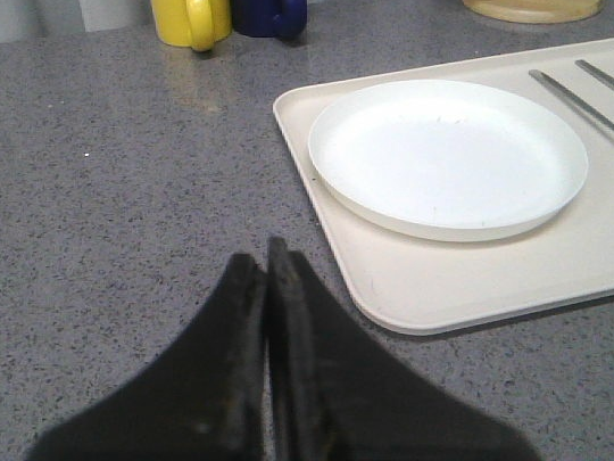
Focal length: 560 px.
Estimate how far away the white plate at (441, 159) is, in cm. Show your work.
Physical size ≈ 18.3 cm
Edges: (312, 160), (587, 160)
Size in pixels = 587 − 312 = 275 px
Distance from the camera = focal length × physical size / size in pixels = 560 × 18.3 / 275 = 37.3 cm
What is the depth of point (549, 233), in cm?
34.4
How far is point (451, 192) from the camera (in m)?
0.379
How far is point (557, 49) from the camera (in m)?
0.532
